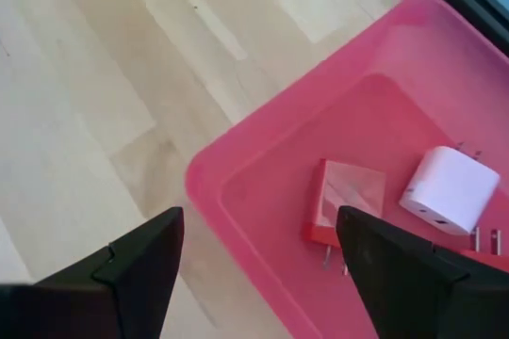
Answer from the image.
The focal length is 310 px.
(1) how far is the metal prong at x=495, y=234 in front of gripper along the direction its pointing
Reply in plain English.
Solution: Only counting the approach direction, the metal prong at x=495, y=234 is forward of the fingertip plane by 8.1 centimeters.
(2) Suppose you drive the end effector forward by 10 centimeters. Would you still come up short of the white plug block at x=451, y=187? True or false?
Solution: false
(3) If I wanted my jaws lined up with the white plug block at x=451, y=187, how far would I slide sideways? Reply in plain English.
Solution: The lateral move that lines the hand up with the white plug block at x=451, y=187 is 12.6 centimeters right.
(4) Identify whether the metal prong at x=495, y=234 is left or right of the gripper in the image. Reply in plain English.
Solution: To reach the metal prong at x=495, y=234, the hand has to go right.
